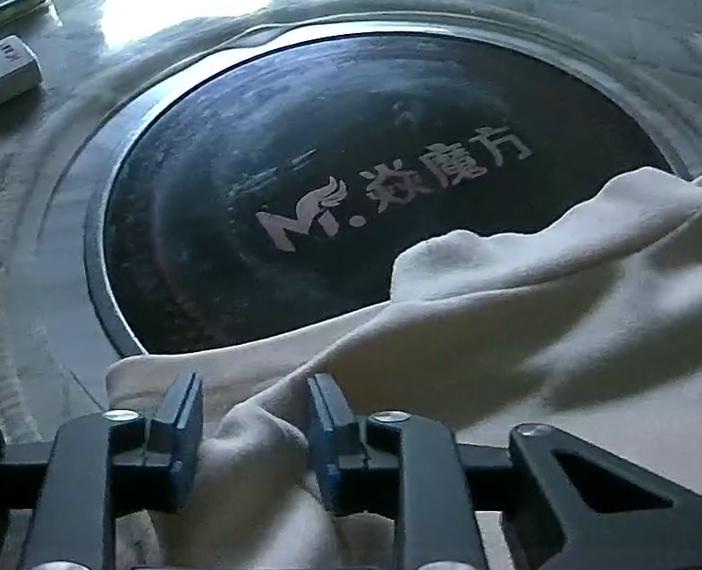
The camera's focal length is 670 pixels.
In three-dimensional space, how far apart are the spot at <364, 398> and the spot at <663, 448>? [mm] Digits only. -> 79
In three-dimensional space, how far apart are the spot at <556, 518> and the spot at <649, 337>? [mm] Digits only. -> 114
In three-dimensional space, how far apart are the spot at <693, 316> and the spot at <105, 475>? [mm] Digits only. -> 161
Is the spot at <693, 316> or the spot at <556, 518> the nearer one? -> spot at <556, 518>
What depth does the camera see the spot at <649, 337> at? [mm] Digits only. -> 171
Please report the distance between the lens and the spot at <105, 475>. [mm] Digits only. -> 83
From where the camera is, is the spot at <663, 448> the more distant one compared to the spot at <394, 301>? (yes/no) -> no
